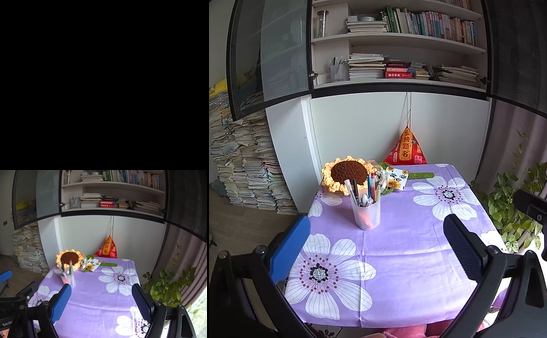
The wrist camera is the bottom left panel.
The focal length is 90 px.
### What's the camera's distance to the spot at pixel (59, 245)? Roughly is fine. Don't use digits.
Eight hundred eighty-three millimetres

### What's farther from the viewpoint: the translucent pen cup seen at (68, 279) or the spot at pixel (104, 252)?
The spot at pixel (104, 252)

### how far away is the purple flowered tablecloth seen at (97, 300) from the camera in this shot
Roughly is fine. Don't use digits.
Three hundred eighty-four millimetres

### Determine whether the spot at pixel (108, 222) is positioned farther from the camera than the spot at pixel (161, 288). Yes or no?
Yes

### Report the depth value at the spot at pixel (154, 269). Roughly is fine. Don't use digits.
One thousand sixteen millimetres

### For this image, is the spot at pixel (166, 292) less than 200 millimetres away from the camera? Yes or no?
No

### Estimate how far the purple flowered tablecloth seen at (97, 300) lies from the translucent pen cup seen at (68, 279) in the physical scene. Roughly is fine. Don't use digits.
One hundred sixty-eight millimetres

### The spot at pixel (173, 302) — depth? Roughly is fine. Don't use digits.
Four hundred sixty-eight millimetres

